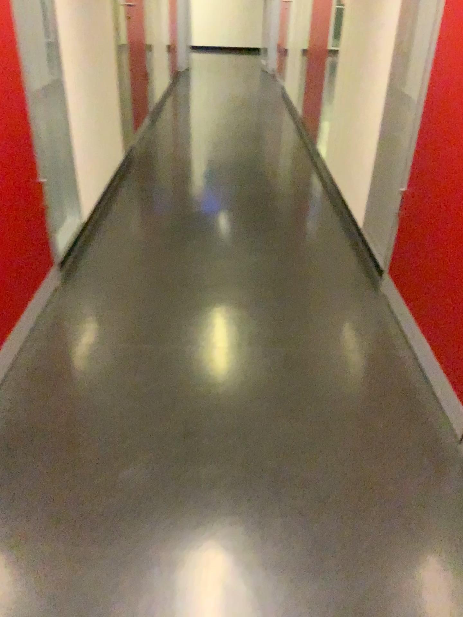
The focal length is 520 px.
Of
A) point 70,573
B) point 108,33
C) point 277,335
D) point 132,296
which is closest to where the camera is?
point 70,573

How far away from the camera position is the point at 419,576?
4.06 feet

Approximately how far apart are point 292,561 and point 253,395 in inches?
23.9

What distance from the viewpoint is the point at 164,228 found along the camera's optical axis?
2.98 metres

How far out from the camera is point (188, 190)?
3.55 meters

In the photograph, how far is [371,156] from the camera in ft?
8.55

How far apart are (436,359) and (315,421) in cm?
50

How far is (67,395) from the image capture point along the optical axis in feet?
5.72

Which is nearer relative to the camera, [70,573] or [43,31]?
[70,573]

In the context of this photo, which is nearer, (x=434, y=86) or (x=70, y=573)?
(x=70, y=573)

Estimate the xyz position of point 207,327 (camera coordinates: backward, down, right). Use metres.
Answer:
(-2.12, 0.11, -0.09)

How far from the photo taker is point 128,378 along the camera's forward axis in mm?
1827

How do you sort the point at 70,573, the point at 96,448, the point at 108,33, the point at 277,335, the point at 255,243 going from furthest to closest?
1. the point at 108,33
2. the point at 255,243
3. the point at 277,335
4. the point at 96,448
5. the point at 70,573

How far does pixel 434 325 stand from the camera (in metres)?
1.82

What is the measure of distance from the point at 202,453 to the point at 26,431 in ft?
1.83

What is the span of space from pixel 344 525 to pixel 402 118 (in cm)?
165

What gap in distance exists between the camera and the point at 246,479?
146 cm

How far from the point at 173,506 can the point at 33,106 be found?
1.96 metres

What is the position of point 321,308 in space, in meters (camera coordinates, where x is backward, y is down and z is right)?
(-2.27, 0.03, 0.40)

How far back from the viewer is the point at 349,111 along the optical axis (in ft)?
10.1

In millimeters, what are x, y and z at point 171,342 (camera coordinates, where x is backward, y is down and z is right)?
(-2023, 159, -232)

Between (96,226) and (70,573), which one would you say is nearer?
(70,573)

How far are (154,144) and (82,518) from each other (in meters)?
3.71
